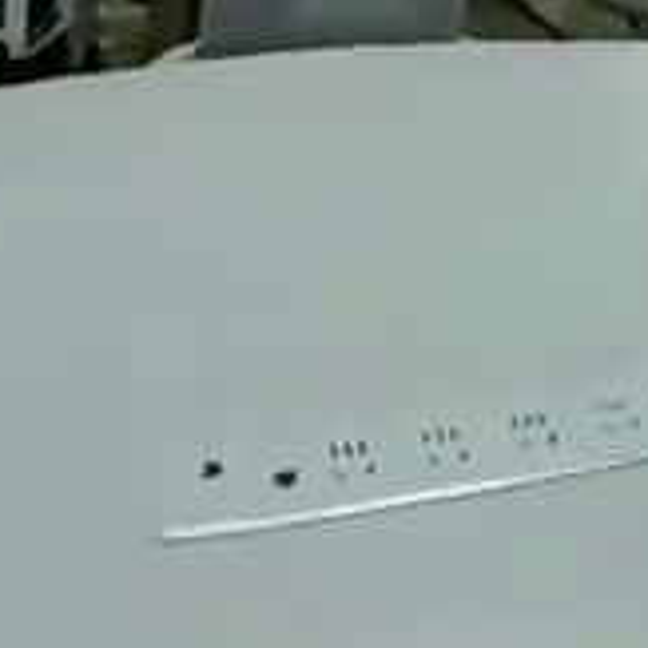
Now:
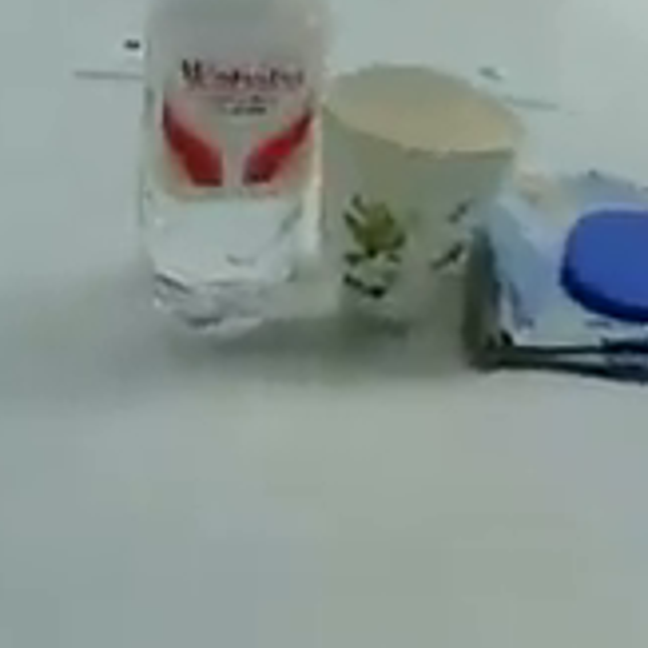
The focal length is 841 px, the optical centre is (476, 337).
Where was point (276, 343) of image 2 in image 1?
out of view
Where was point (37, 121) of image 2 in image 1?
out of view
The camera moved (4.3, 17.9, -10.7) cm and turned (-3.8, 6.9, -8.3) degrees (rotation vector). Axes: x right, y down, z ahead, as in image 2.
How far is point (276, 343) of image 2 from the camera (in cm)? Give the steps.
Match in image 1: out of view, so can't triangulate
Depth by eye ≈ 29.3 cm
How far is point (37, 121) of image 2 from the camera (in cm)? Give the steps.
Match in image 1: out of view, so can't triangulate
Depth by eye ≈ 36.3 cm
